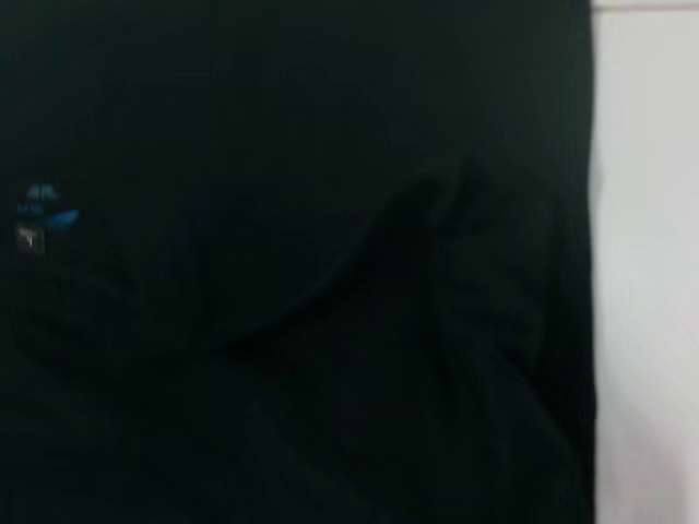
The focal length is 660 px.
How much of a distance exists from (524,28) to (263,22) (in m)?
0.15

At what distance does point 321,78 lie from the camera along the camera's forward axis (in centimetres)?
34.8

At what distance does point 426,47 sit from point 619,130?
10.5 centimetres

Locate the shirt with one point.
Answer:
(273,273)

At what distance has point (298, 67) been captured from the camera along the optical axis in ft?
1.17

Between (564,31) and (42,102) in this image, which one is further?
(42,102)

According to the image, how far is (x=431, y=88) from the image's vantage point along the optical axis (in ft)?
1.06

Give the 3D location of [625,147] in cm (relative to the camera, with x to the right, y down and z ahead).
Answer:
(11.4, -4.9, 28.2)

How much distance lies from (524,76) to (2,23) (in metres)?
0.35

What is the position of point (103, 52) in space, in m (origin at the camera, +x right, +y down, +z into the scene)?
(-0.154, -0.129, 0.407)

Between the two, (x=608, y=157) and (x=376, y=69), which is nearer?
(x=608, y=157)

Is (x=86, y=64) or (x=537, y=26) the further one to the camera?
(x=86, y=64)

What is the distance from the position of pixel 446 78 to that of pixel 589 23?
0.227 ft

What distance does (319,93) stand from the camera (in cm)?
34.5

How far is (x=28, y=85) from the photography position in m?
0.41

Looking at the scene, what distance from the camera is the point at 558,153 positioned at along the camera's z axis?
0.954 feet

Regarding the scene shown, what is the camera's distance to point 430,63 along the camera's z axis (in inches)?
12.99

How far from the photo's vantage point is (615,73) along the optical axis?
0.30 meters

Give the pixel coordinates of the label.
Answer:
(44, 213)
